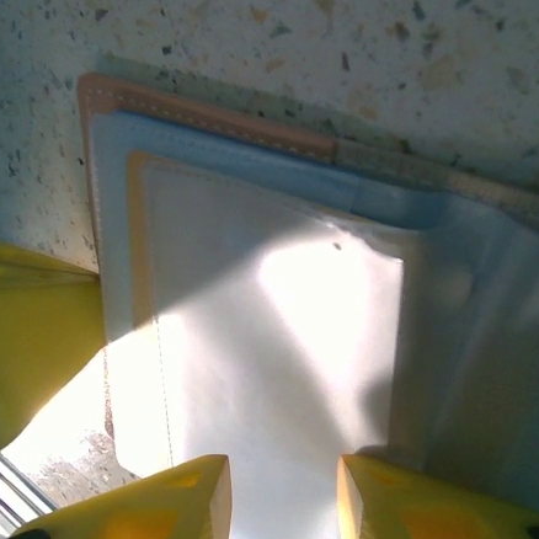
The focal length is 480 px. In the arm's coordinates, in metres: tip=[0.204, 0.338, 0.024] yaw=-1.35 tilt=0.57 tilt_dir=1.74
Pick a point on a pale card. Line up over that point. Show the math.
Pale card: at (276, 369)
Spot straight below the gripper: (299, 461)
Gap right in the image ≈ -0.005 m
Gap up in the image ≈ 0.021 m
Image right, in the arm's axes = (cos(yaw), sin(yaw)) = (cos(-1.35), sin(-1.35)) = (0.219, -0.976)
Image up, in the arm's axes = (-sin(yaw), cos(yaw)) = (0.976, 0.219)
Move = gap right × image right + gap up × image up = -0.005 × (0.219, -0.976) + 0.021 × (0.976, 0.219) = (0.019, 0.009) m
New position = tip + move = (0.204, 0.338) + (0.019, 0.009) = (0.223, 0.347) m
Length of the move = √(0.019² + 0.009²) = 0.021 m
Lined up already (within 0.02 m)? 0.021 ≥ 0.02, so no
